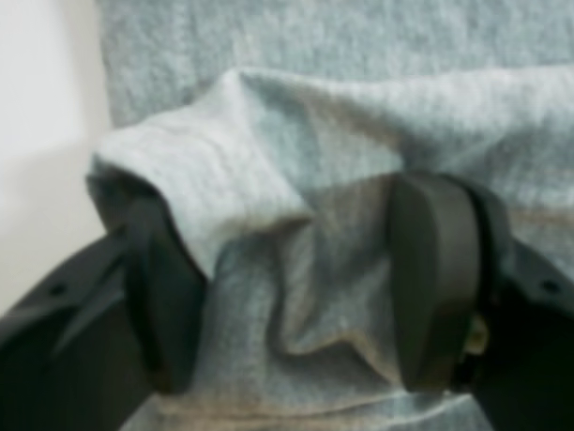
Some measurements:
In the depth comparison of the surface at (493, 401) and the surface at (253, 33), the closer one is the surface at (493, 401).
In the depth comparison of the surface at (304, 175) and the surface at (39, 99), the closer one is the surface at (304, 175).
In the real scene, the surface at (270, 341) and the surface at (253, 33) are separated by 67 mm, point to point.
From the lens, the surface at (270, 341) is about 112 mm away.
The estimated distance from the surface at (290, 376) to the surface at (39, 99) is 96 mm.
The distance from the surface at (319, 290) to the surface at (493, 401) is 41 mm.
